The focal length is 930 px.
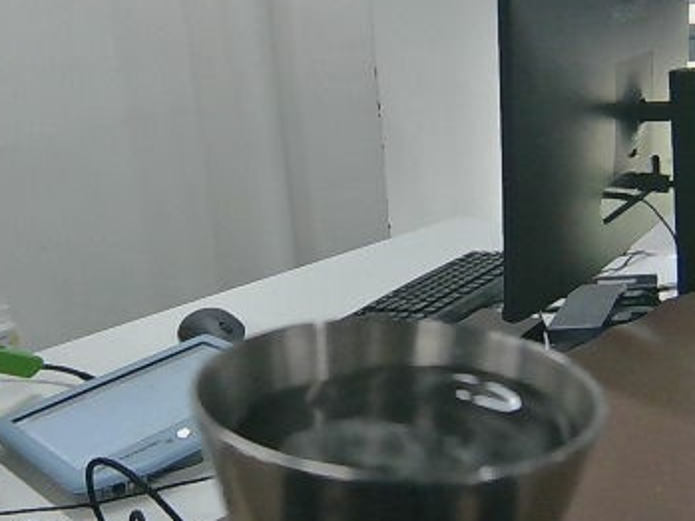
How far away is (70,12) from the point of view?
2458 mm

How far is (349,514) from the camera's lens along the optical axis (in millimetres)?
178

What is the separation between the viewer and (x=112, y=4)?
2.527 m

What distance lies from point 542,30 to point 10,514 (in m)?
0.669

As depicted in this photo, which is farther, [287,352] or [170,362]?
[170,362]

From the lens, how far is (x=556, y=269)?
919 millimetres

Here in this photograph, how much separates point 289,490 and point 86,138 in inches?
99.01

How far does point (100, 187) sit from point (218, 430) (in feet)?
8.252

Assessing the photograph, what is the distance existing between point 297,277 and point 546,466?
4.180 ft

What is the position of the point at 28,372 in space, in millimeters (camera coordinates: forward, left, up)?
(1104, 383, -135)

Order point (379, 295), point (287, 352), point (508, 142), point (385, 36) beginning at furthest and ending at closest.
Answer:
point (385, 36) > point (379, 295) > point (508, 142) > point (287, 352)

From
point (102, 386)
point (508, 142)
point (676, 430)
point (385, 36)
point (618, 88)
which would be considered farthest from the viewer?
point (385, 36)

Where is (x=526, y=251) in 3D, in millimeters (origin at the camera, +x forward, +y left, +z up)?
(866, -165, 9)

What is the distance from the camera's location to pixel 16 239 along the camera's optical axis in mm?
2487

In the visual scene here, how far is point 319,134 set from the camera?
97.29 inches

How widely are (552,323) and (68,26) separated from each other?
6.053 feet

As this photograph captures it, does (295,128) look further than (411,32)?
Yes

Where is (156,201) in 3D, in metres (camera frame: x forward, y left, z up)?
(2.732, 0.570, 0.175)

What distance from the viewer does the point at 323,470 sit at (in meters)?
0.175

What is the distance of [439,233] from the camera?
1.632 m

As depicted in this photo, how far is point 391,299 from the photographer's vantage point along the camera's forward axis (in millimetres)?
1289

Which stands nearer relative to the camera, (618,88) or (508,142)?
(508,142)

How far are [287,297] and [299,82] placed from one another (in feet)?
3.984
